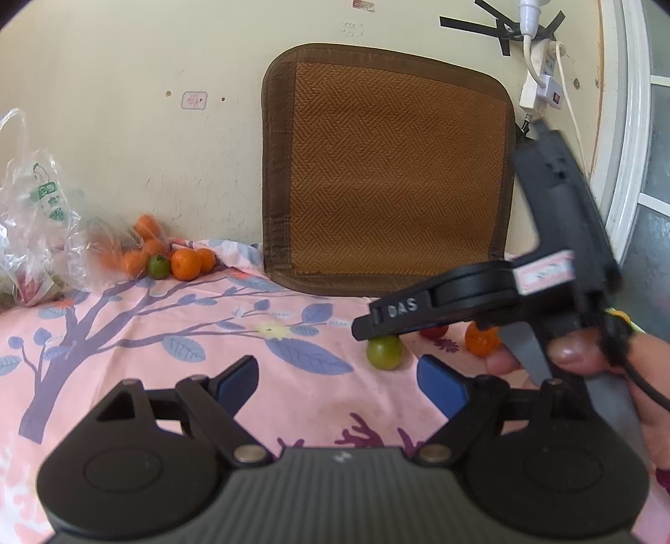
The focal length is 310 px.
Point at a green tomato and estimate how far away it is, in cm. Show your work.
Location: (385, 350)
Endpoints: (366, 352), (403, 352)
Size in pixels = 403 - 366 = 37 px
True size ≈ 2.8 cm
Distance from the camera = focal length · true size / size in pixels = 310 · 2.8 / 37 = 23.5 cm
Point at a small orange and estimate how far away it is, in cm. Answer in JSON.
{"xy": [184, 261], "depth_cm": 31.6}
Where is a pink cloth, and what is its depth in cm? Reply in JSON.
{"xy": [205, 309], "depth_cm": 27.1}
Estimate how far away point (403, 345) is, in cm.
25.5
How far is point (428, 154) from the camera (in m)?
0.390
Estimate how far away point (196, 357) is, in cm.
20.4
